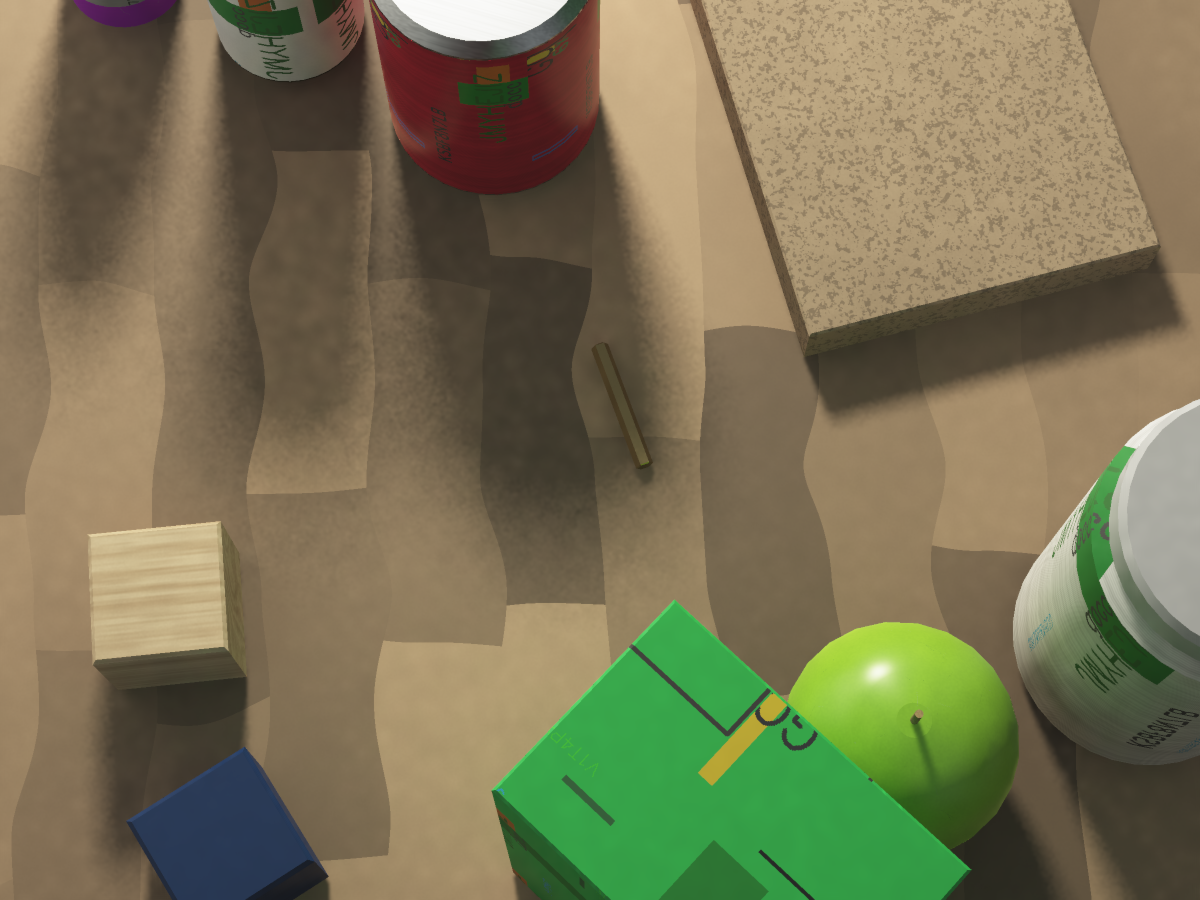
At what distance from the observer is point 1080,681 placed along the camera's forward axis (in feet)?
2.208

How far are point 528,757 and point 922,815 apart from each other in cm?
16.1

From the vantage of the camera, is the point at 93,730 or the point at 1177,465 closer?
the point at 1177,465

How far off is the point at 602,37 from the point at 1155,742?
0.315m

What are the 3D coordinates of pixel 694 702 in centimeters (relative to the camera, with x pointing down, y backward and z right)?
(6.3, -55.9, 2.4)

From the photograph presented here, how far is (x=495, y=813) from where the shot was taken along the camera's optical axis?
0.721 metres

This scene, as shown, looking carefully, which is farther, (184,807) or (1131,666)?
(184,807)

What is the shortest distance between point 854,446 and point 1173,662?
0.176m

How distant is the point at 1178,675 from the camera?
61.0 cm

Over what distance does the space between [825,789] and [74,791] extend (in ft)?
0.930

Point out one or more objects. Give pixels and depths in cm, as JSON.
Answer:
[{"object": "cube", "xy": [166, 606], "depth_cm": 69.8}]

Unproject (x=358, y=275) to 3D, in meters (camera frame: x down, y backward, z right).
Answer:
(-0.061, -0.776, -0.084)

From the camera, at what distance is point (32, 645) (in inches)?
29.00

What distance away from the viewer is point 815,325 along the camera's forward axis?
74.9 centimetres

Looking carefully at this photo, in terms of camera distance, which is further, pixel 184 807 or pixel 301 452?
pixel 301 452

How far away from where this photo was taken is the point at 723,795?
1.810 ft

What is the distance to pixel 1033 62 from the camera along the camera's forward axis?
779 millimetres

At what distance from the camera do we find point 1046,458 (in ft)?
2.487
